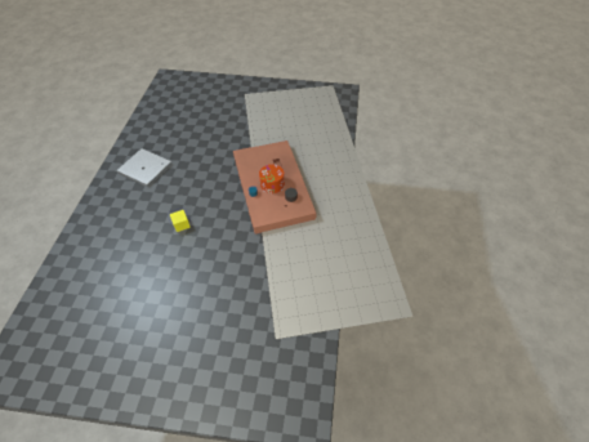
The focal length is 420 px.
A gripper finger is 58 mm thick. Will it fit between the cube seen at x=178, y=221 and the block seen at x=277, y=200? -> yes
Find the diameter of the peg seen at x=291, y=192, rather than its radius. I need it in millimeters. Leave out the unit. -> 26
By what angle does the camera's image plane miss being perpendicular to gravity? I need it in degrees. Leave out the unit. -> 37
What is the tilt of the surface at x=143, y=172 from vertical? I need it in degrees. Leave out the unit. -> 90
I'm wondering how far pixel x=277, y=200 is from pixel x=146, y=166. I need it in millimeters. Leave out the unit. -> 310
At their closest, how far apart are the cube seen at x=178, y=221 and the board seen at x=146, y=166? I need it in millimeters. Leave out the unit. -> 116
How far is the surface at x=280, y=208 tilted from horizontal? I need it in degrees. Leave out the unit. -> 0
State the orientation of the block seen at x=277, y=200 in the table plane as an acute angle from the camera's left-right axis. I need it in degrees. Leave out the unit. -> 75
